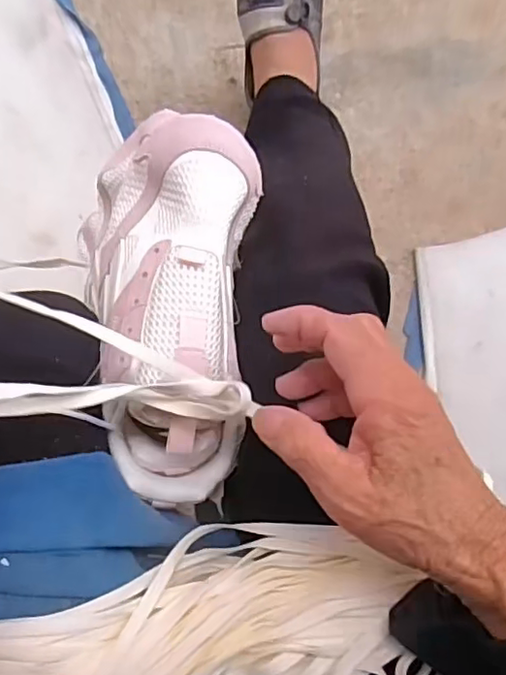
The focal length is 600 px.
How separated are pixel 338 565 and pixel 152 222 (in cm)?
22.4

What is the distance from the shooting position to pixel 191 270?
13.72 inches

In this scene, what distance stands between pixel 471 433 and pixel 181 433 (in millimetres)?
509

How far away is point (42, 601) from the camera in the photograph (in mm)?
304

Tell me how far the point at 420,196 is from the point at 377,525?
0.62m

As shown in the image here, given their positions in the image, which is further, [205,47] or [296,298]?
[205,47]

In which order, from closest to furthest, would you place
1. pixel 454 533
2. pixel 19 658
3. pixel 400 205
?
pixel 454 533, pixel 19 658, pixel 400 205

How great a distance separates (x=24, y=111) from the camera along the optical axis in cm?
77.3

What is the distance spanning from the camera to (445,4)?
2.755 feet

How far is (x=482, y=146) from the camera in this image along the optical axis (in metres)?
0.82

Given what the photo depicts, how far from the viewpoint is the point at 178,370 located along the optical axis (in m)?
0.32

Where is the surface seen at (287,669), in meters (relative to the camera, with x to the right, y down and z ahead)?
(0.018, 0.176, 0.305)

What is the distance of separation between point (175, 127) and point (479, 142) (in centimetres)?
56.4

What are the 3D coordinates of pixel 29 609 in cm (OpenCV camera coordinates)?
(-12.2, 14.8, 30.2)

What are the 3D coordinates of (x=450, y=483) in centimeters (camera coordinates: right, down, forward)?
(7.9, 6.1, 25.2)

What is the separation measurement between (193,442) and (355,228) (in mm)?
214

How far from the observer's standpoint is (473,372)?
76.0 centimetres

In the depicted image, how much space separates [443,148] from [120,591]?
691 millimetres

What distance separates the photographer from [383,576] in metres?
0.32

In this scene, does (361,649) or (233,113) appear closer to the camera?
(361,649)

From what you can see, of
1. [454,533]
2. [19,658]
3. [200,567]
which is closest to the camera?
[454,533]

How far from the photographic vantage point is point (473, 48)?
32.94 inches
